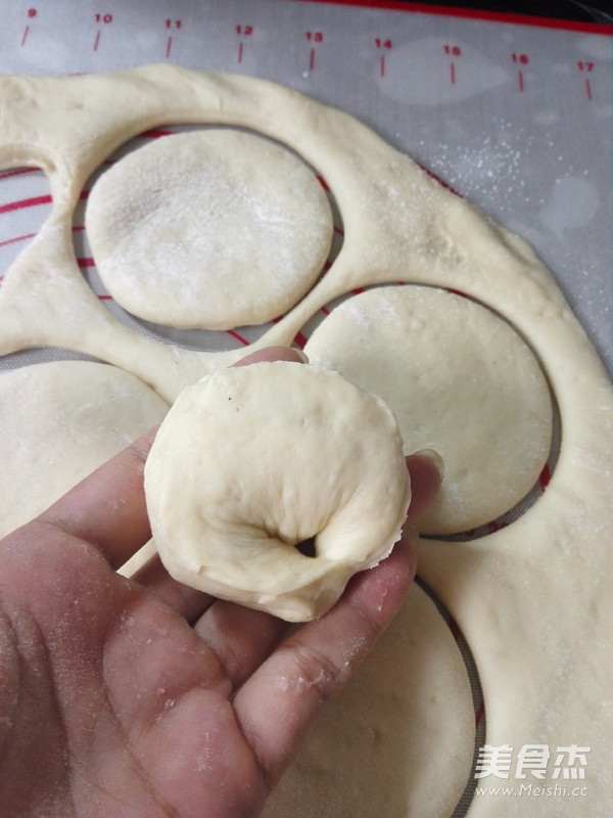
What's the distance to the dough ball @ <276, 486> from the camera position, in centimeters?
25.0 centimeters
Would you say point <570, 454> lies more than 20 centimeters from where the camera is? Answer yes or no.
yes
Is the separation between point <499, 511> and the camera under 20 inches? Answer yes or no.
yes
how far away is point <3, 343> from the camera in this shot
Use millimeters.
321 millimeters
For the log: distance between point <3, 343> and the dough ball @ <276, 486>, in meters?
0.122 meters
